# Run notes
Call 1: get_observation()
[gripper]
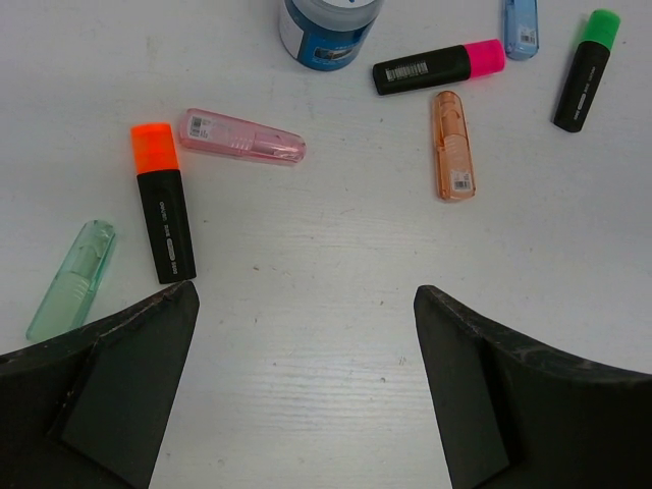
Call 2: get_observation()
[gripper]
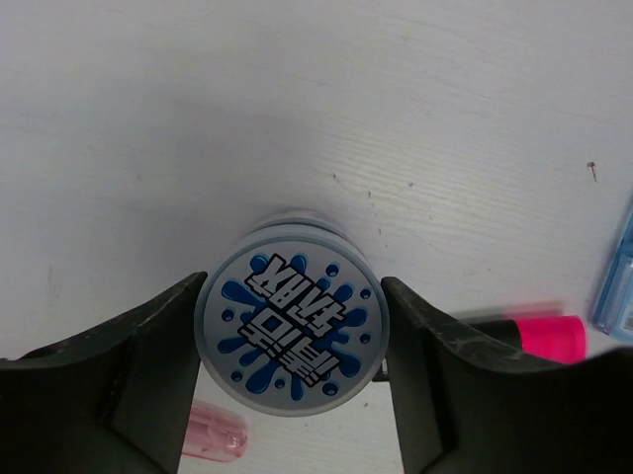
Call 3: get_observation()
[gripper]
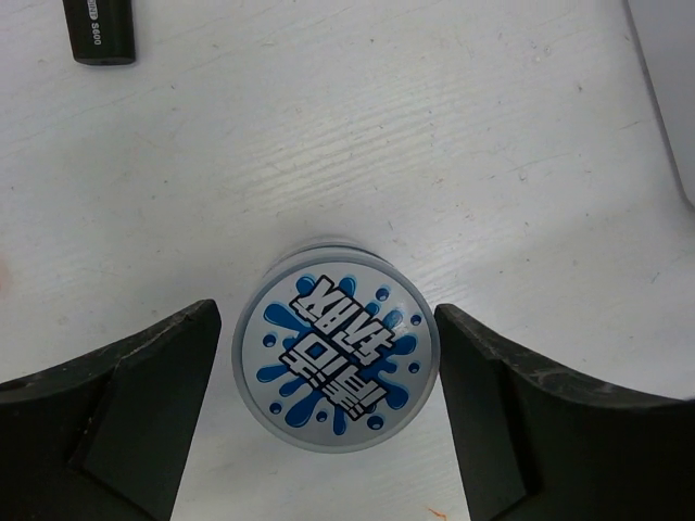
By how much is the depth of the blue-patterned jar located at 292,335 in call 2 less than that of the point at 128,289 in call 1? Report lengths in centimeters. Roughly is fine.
14 centimetres
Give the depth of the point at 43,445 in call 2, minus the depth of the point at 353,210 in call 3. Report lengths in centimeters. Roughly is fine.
-13 centimetres
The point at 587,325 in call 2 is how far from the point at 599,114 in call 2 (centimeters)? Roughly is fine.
About 11 centimetres
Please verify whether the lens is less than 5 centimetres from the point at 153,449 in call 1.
No
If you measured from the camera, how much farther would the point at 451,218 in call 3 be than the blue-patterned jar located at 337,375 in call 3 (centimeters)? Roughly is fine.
About 7 centimetres
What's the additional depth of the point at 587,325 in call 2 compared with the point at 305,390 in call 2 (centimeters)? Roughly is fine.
About 7 centimetres
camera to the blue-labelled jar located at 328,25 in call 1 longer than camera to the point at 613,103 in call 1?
No
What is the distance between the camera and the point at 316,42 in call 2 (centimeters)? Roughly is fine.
About 17 centimetres
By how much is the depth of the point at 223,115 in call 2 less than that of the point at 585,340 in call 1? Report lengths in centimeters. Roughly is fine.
14 centimetres
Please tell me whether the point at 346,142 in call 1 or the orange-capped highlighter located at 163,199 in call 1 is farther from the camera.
The point at 346,142 in call 1
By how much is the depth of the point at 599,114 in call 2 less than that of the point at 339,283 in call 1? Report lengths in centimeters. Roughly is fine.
11 centimetres
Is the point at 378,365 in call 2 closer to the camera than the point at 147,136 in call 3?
Yes
